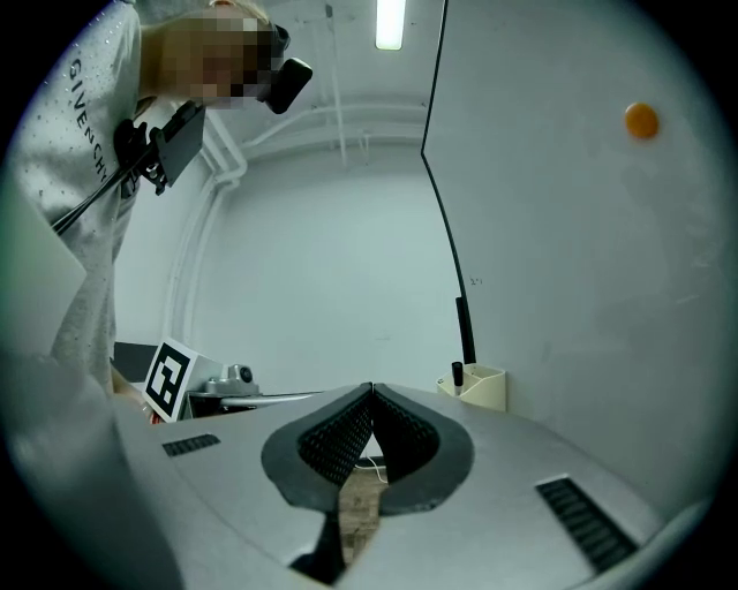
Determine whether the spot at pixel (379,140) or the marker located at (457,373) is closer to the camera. The marker located at (457,373)
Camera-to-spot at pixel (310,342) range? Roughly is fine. ~1.4 meters
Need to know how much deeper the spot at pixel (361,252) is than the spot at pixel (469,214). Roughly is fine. ~1.1 meters
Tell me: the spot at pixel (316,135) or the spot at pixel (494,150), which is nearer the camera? The spot at pixel (494,150)
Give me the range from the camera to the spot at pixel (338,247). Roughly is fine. ~1.5 meters
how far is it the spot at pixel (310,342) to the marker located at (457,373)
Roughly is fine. ~1.3 meters
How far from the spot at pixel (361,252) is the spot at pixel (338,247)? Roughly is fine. ~0.2 meters
